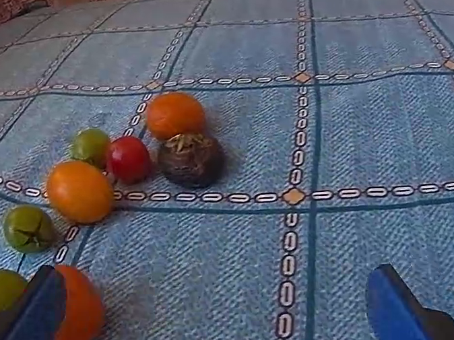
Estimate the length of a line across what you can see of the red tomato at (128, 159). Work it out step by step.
Actual size ~ 3.0 cm
Edge pixels: (117, 138), (139, 181)
Apparent size = sqrt((139 - 117)**2 + (181 - 138)**2) = 48 px
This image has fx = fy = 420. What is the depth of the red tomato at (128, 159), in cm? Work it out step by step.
Distance from the camera = focal length * actual size / apparent size = 420 * 3.0 / 48 = 26.2 cm
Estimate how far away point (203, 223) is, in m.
0.228
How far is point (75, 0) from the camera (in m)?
0.833
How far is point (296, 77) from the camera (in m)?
0.328
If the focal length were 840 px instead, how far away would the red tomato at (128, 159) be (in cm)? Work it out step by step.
Distance from the camera = focal length * actual size / apparent size = 840 * 3.0 / 48 = 52.5 cm
